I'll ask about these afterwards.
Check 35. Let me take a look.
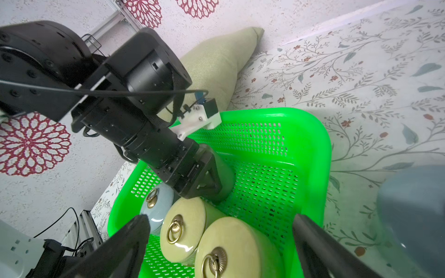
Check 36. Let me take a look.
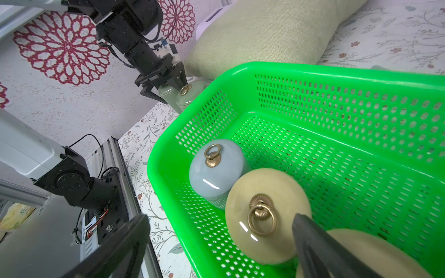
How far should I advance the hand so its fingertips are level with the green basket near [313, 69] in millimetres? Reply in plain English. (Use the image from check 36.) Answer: The axial distance from the jaws to the green basket near [313, 69] is 170 mm.
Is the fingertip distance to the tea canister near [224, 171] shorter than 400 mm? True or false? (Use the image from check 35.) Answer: True
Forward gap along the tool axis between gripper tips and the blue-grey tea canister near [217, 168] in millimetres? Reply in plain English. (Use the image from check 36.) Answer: Counting only the direction the gripper points, the blue-grey tea canister near [217, 168] is ahead of the jaw tips by 94 mm.
